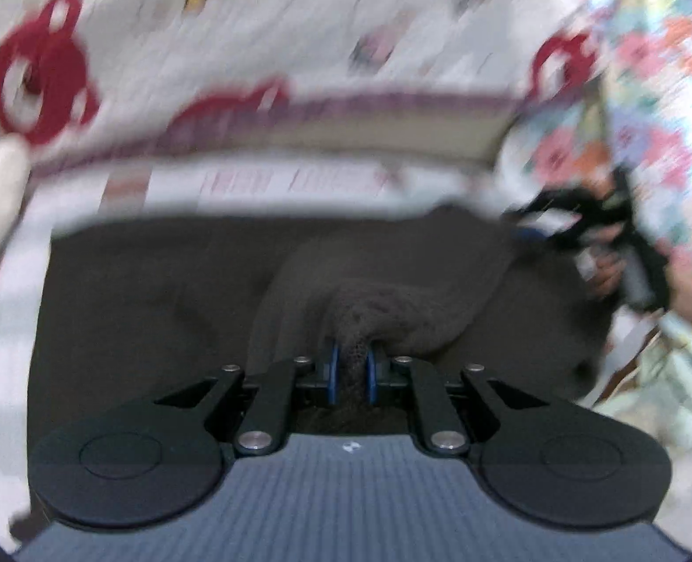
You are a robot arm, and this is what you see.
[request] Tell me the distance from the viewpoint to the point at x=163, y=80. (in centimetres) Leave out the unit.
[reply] 35
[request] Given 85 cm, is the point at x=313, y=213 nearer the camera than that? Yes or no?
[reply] Yes.
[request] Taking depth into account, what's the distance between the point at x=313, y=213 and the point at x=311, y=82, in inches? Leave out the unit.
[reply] 8
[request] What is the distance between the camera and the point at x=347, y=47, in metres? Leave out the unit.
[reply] 0.41
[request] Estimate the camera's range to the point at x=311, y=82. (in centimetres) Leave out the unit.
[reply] 44
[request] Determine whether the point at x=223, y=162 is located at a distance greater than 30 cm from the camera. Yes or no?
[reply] Yes.
